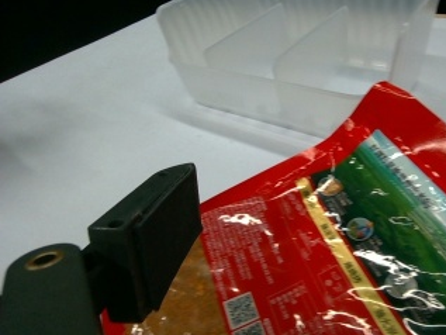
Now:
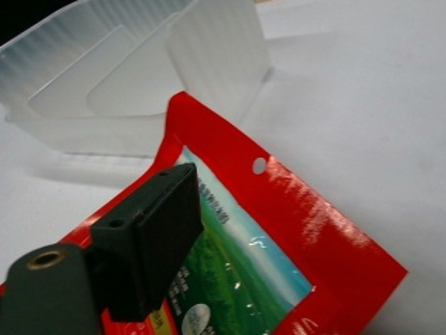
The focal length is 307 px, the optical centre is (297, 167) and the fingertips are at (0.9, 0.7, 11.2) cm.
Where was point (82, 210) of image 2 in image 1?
[229, 160]
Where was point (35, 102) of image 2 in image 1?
[210, 50]
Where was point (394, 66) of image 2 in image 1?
out of view
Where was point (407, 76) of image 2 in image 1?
out of view
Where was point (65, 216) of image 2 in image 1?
[212, 161]
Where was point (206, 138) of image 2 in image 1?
[409, 129]
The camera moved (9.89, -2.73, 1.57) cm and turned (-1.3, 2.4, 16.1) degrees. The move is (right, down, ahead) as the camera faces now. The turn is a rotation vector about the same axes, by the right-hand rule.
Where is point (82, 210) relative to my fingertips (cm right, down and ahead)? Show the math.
Same point in image 1: (229, 160)
Lens distortion: small
With the camera's turn undone = (229, 160) rotated by (1.3, -2.4, -16.1) degrees = (215, 174)
Shift in x = 215 - 82 = 133 px
Pixels from centre = 215 - 297 = -82 px
Depth = (focal length × move right - pixels from centre × move ahead) / shift = (307 × 9.89 - (-82) × 1.57) / 133 = (3036.23 - (-128.74)) / 133 = 3164.97 / 133 = 23.8 cm
Right of the camera ≈ -16.9 cm
Down from the camera ≈ 3.4 cm
Offset = (right, down, depth) - fingertips = (-16.9, 3.4, 23.8) - (0.9, 0.7, 11.2) = (-17.8, 2.7, 12.6) cm
Would the fingertips close on that exact spot? no
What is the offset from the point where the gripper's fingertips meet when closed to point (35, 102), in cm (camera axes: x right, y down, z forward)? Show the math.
Same point in image 1: (210, 50)
Lens distortion: small
With the camera's turn undone = (210, 50) rotated by (1.3, -2.4, -16.1) degrees = (164, 72)
Shift in x = 164 - 35 = 129 px
Pixels from centre = 164 - 297 = -133 px
Depth = (focal length × move right - pixels from centre × move ahead) / shift = (307 × 9.89 - (-133) × 1.57) / 129 = (3036.23 - (-208.81)) / 129 = 3245.04 / 129 = 25.2 cm
Right of the camera ≈ -21.7 cm
Down from the camera ≈ -5.4 cm
Offset = (right, down, depth) - fingertips = (-21.7, -5.4, 25.2) - (0.9, 0.7, 11.2) = (-22.6, -6.1, 14.0) cm
Would the fingertips close on that exact spot? no
